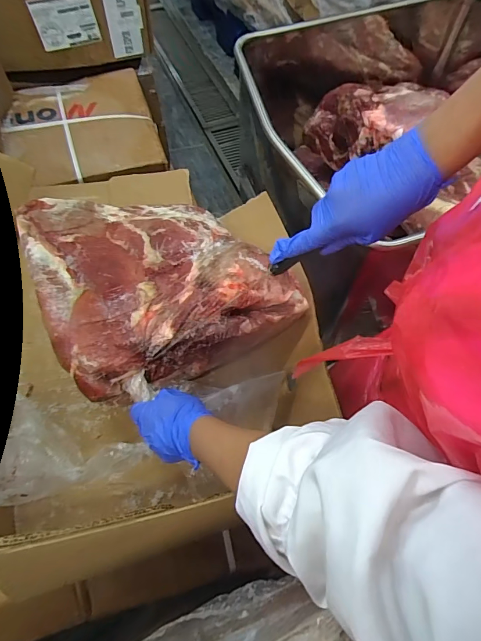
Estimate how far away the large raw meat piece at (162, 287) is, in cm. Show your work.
Endpoints: (36, 300), (306, 300)
True span ~ 41.4 cm
Apparent span = 306 - 36 = 270 px
Focal length ~ 390 px
Distance from the camera = focal length * true span / apparent span = 390 * 41.4 / 270 = 59.8 cm
